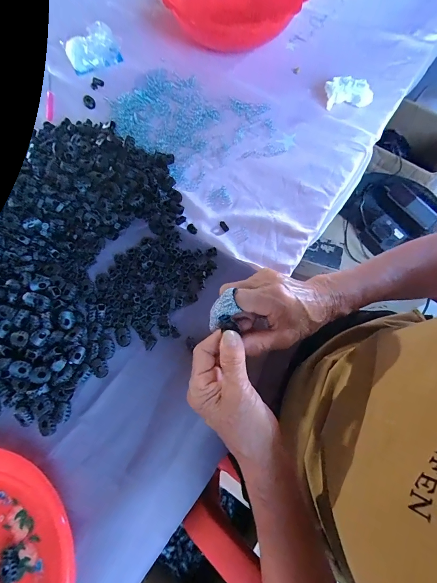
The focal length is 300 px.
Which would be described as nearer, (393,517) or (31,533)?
(393,517)

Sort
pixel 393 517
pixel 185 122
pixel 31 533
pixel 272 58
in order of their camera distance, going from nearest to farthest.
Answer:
pixel 393 517, pixel 31 533, pixel 185 122, pixel 272 58

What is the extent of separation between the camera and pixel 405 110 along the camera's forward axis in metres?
0.868

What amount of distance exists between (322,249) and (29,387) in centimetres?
67.9

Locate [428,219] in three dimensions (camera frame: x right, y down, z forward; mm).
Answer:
(512, -176, 726)

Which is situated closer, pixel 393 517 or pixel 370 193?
pixel 393 517

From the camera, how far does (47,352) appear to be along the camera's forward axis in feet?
1.089

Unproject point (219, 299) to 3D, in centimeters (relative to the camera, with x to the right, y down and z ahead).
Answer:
(0.1, 0.7, 27.5)

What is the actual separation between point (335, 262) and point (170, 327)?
54.8 centimetres

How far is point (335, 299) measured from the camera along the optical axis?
298 mm

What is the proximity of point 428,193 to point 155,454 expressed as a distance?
0.865 metres

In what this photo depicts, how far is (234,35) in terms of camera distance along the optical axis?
543 mm

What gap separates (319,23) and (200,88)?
10.87 inches

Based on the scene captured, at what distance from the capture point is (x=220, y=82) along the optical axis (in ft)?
1.656

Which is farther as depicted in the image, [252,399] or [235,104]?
[235,104]

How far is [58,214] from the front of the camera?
38.7 centimetres

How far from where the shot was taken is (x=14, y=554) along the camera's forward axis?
0.284m

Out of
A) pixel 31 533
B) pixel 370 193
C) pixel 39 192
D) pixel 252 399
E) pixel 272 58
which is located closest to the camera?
pixel 252 399

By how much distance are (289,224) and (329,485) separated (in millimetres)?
302

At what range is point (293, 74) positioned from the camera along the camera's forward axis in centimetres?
51.4

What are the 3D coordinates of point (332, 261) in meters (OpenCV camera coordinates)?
(0.289, -0.076, 0.756)

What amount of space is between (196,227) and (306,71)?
0.366 metres

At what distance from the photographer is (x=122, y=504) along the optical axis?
31.2cm
